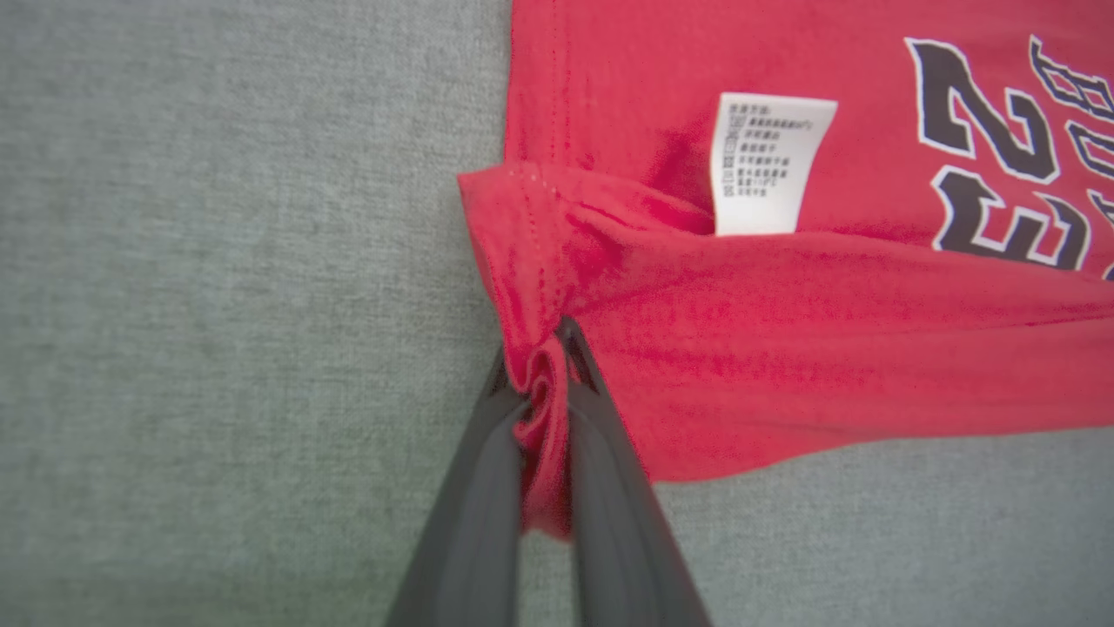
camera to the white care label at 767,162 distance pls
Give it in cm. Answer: I'd estimate 10 centimetres.
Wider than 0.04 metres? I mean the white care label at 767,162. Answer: No.
